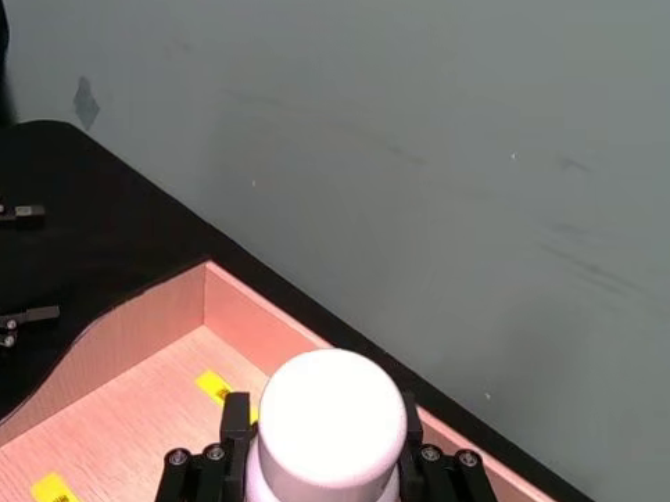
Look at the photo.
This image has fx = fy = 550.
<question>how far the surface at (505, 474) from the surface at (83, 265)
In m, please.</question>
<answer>0.434 metres.</answer>
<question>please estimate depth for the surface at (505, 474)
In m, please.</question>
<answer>0.258 metres.</answer>
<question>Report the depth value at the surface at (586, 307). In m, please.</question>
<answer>0.378 metres.</answer>
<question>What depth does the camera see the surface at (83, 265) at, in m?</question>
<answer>0.527 metres.</answer>
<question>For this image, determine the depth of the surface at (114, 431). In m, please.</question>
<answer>0.297 metres.</answer>
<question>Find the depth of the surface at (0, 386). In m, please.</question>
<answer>0.399 metres.</answer>
